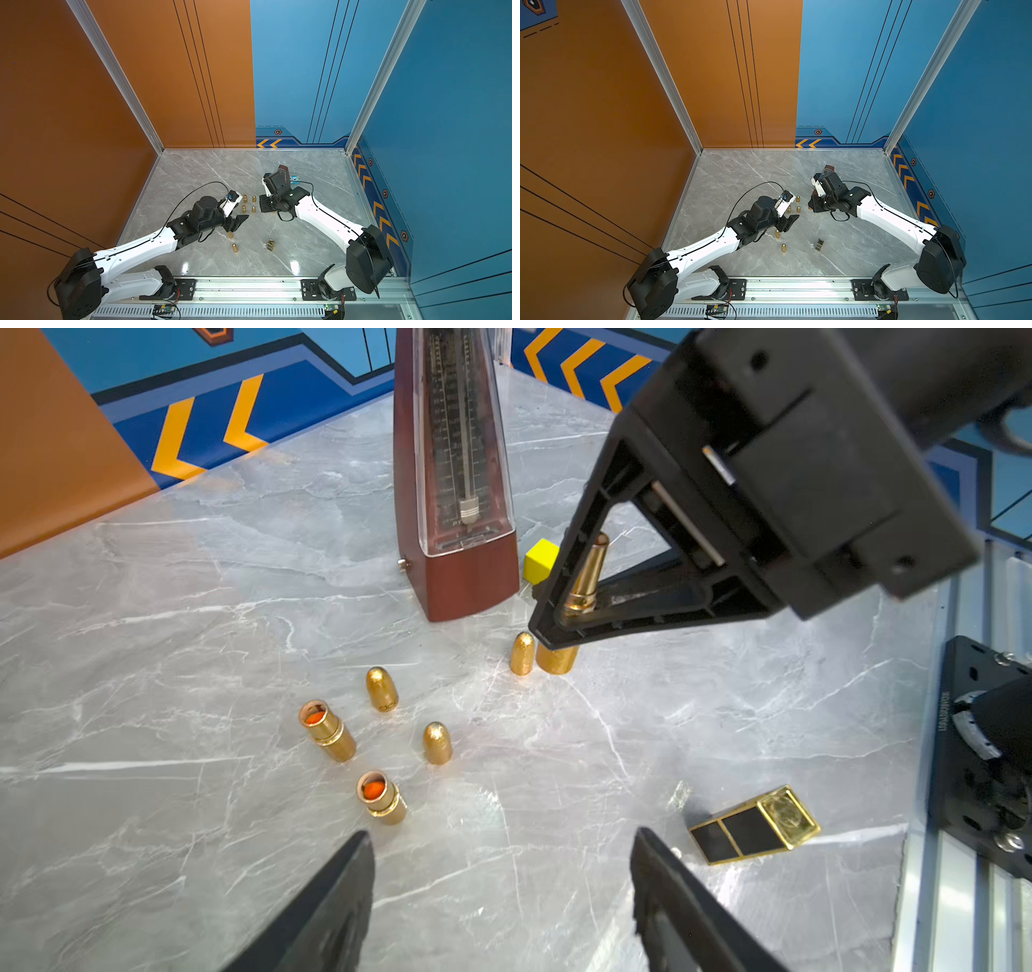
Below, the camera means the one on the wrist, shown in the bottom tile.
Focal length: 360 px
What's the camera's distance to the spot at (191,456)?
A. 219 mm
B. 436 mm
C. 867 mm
B.

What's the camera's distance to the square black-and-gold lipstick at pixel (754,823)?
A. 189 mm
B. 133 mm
A.

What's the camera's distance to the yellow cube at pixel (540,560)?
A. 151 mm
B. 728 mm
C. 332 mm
C.

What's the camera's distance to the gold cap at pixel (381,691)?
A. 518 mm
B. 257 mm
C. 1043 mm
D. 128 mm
B.

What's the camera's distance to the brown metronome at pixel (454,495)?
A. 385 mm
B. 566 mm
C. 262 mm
C.

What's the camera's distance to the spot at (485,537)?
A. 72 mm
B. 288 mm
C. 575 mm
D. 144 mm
B.

